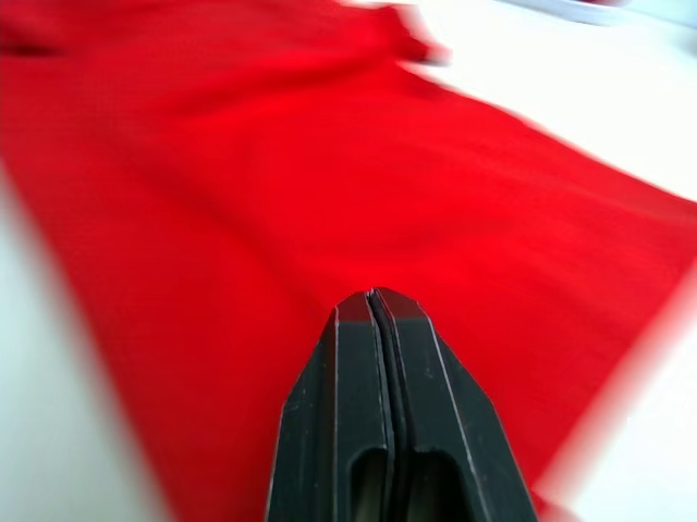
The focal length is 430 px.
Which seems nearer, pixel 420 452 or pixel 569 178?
pixel 420 452

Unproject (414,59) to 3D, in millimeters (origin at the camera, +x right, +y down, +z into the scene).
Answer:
(46, -141, 300)

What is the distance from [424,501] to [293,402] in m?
0.023

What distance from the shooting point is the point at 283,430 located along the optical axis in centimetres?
6.0

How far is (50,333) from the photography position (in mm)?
116

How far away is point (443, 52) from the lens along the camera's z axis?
0.313 metres

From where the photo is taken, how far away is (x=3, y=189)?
16.1 centimetres

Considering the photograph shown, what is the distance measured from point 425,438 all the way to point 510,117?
0.227 meters

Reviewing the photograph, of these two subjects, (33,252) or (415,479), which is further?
(33,252)

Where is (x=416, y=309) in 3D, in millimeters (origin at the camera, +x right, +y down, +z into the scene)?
(12, 9, 77)

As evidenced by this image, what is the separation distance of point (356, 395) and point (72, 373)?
0.283 ft

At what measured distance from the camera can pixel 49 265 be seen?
13.5 centimetres

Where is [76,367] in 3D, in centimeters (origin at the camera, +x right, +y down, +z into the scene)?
(-7.0, 2.8, 10.9)

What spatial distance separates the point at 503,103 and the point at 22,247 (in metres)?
0.247

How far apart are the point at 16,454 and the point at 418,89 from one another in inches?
10.04

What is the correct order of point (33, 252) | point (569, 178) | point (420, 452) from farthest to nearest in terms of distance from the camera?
point (569, 178) → point (33, 252) → point (420, 452)

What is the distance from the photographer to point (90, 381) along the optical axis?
108 millimetres

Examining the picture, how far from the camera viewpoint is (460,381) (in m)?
0.064

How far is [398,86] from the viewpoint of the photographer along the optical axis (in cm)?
26.6

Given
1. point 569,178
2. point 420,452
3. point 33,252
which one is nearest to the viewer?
point 420,452

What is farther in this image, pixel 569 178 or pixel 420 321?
pixel 569 178

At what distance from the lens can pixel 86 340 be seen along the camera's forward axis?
0.116m
